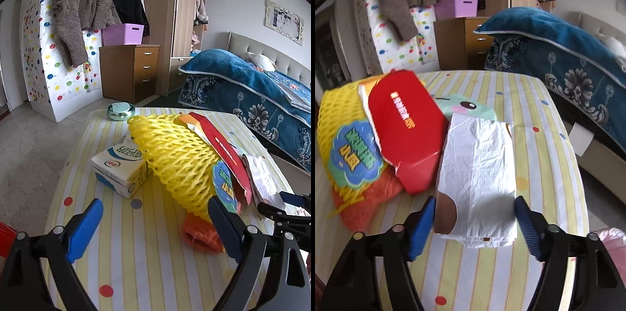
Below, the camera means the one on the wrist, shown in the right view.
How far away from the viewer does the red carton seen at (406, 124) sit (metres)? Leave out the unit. 0.131
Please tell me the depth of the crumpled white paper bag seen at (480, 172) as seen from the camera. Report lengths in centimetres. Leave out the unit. 11.4
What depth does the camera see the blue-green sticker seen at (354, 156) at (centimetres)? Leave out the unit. 10.1
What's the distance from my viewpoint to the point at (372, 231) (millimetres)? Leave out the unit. 105
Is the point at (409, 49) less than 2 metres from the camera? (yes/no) yes
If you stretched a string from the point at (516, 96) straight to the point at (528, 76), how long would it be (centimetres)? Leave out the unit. 12.2
